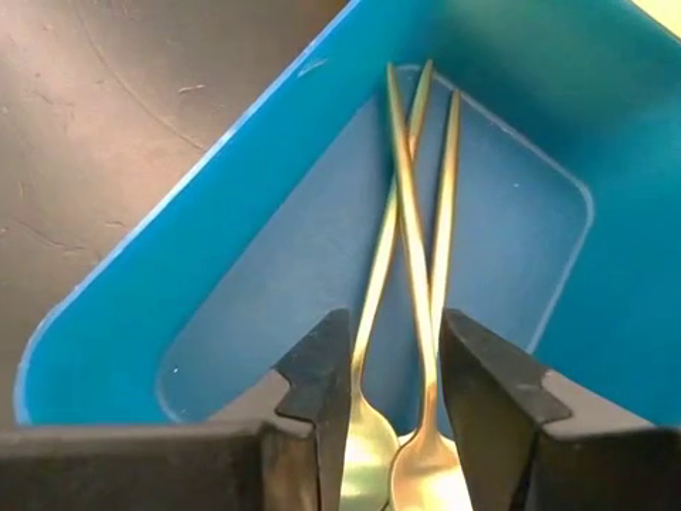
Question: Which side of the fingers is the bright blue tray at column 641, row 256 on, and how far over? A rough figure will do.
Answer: 9 cm right.

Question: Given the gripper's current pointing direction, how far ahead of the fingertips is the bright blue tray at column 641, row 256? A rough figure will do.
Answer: 6 cm ahead.

